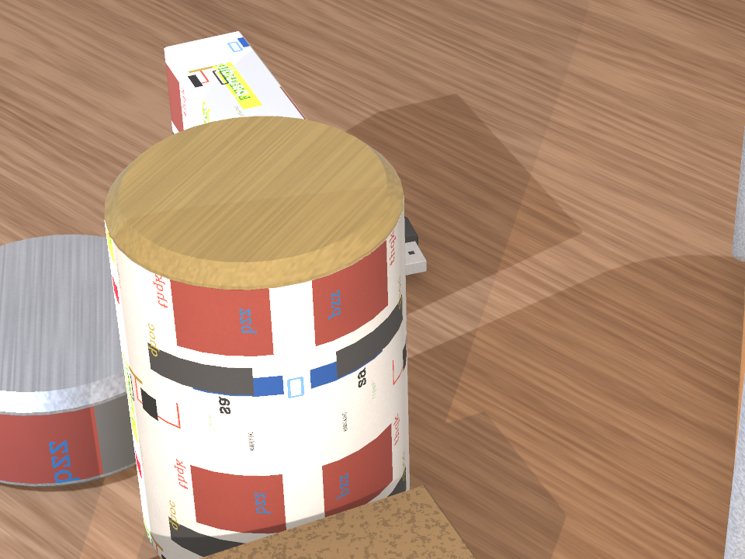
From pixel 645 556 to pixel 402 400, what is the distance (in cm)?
8.2

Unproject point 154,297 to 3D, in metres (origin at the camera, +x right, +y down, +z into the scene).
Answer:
(-0.052, 0.004, 0.452)

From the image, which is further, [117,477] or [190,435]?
[117,477]

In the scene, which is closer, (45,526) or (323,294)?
(323,294)

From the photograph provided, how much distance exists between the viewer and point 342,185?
1.533ft

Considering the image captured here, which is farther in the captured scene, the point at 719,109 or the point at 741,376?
the point at 719,109

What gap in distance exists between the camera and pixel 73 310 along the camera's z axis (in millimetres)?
555

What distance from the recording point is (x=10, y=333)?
1.792 feet

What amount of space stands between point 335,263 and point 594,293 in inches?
7.32

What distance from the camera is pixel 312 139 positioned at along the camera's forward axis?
1.591 ft

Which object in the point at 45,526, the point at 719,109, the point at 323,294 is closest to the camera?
the point at 323,294

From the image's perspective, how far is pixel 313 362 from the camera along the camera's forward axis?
0.46 m

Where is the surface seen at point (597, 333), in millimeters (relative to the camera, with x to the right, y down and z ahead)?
(71, 17, 596)

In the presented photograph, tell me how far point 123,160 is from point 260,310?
25.5 cm

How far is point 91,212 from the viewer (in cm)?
66.0

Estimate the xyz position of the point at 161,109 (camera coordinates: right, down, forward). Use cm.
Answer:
(-7.9, -6.4, 71.5)

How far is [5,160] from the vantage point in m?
0.69

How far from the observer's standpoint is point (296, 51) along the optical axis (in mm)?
749

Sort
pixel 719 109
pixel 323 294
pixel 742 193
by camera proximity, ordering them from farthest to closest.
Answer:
1. pixel 719 109
2. pixel 742 193
3. pixel 323 294

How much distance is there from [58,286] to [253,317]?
0.444ft

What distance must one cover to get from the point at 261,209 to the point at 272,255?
2.0 centimetres

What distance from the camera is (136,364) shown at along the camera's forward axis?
1.557 feet
